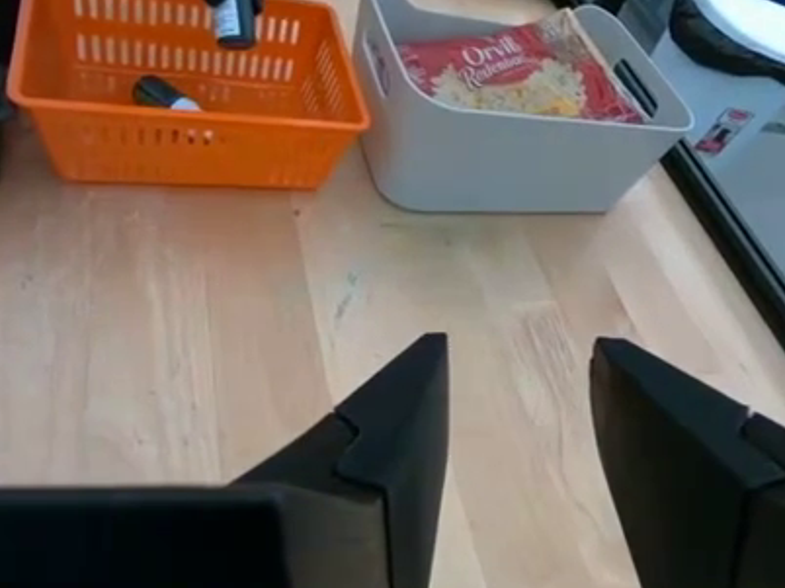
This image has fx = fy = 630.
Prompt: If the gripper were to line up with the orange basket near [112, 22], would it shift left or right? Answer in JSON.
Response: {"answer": "left"}

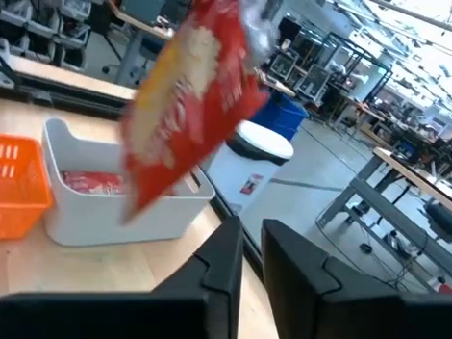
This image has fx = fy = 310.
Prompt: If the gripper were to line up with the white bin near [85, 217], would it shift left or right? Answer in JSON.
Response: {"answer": "left"}

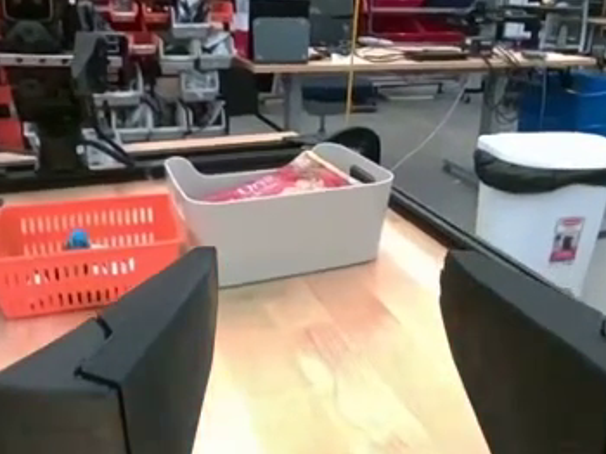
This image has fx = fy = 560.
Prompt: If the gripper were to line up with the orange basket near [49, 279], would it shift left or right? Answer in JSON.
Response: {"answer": "left"}

